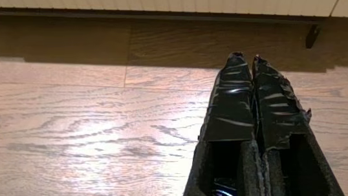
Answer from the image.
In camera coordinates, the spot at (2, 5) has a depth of 70.4 cm.
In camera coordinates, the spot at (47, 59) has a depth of 80.0 cm.
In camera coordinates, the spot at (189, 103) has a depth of 74.7 cm.
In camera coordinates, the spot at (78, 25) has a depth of 81.8 cm.
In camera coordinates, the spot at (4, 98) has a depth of 78.4 cm.
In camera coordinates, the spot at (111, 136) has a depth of 74.0 cm.
